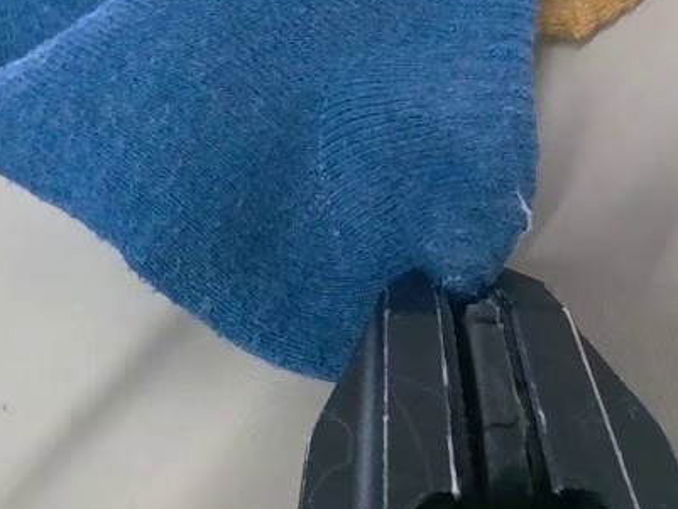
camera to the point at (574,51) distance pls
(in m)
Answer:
Around 0.117 meters
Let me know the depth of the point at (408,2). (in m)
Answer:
Around 0.105 meters
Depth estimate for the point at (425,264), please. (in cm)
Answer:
Around 8.8 centimeters
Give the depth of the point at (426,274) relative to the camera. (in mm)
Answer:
Around 86 millimeters
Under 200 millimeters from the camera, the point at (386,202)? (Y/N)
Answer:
Y
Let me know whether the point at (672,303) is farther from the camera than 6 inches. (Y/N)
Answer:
N
